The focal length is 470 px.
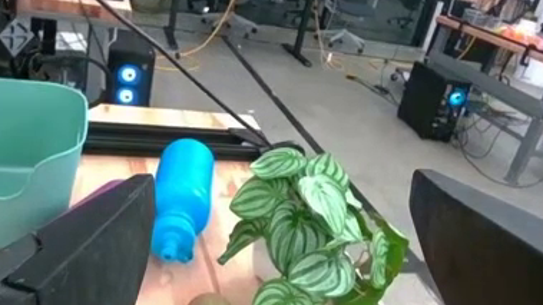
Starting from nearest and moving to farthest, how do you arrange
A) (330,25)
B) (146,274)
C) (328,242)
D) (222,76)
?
1. (328,242)
2. (146,274)
3. (222,76)
4. (330,25)

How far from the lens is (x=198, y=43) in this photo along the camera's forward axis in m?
4.245

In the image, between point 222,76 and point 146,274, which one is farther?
point 222,76

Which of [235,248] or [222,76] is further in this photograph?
[222,76]

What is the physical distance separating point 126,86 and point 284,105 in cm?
142.6

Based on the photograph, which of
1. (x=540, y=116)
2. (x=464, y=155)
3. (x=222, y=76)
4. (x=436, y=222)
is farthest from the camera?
(x=222, y=76)

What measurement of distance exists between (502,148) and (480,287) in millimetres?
3864

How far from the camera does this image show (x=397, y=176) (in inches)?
109.11

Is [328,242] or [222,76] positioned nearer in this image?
[328,242]

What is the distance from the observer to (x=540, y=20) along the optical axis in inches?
130.54

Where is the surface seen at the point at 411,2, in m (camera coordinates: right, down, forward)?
(1.560, -1.681, 5.162)

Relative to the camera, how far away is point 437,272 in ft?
0.321

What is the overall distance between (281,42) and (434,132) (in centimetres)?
219.2

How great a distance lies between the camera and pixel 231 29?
4.801m

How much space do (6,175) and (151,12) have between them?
4264mm

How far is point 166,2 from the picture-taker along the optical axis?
4.468 metres

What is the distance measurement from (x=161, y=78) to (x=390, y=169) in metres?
1.661

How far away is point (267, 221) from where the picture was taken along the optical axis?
1.501 ft

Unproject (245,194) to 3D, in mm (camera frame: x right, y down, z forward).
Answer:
(-26, 40, 463)

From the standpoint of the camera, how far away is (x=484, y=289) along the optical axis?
0.083 meters

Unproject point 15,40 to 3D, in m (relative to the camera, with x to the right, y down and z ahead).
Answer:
(-0.306, -0.133, 0.531)

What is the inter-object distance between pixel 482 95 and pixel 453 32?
0.518 m

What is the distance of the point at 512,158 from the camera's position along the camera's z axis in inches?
135.47
